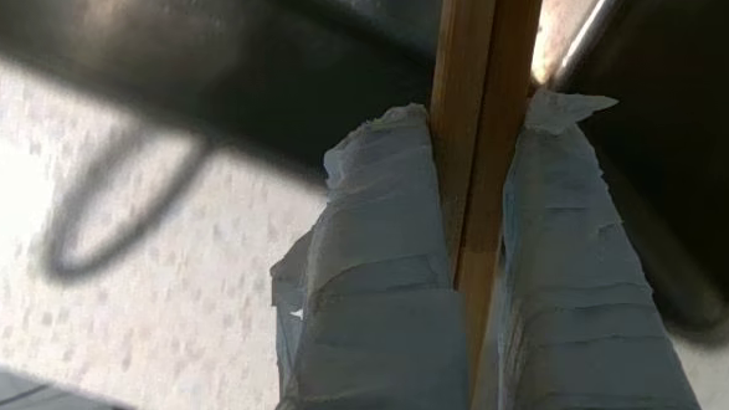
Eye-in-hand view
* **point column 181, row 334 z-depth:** 10.3 inches
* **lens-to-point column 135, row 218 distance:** 9.6 inches
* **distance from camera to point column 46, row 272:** 9.7 inches
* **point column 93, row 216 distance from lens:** 9.5 inches
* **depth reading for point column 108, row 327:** 10.1 inches
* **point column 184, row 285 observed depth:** 10.0 inches
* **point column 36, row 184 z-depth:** 9.2 inches
